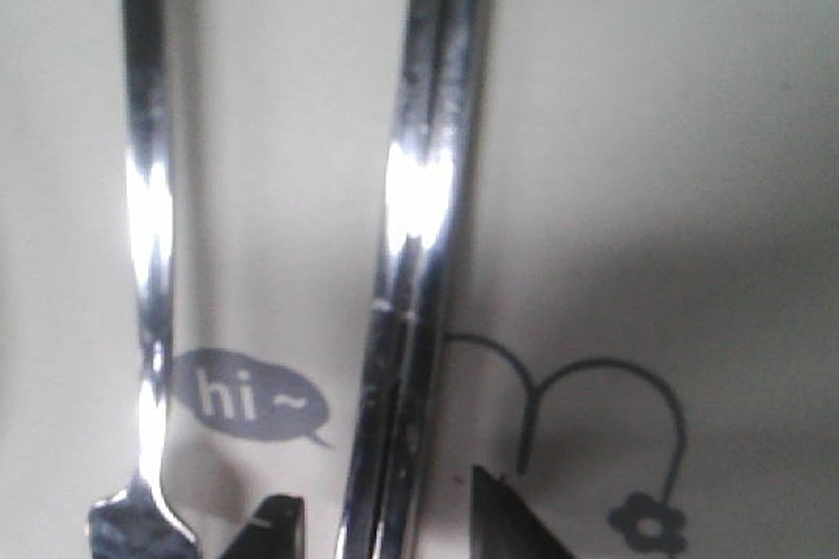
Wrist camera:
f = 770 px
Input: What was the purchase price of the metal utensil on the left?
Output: The photo cannot show that.
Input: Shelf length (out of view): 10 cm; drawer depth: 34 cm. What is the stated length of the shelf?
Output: 10 cm.
Input: Is the spot at (147, 297) positioned to the left or right of the gripper in this frame?
Output: left
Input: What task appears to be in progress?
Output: The gripper appears to be positioned to pick up or place slender metal utensils.
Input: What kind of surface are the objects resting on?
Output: A pale surface with printed grey designs.
Input: Which way, up or down in the wrist camera picture, should the jaws move so they point straight at the spot at (147, 297)?
Output: up
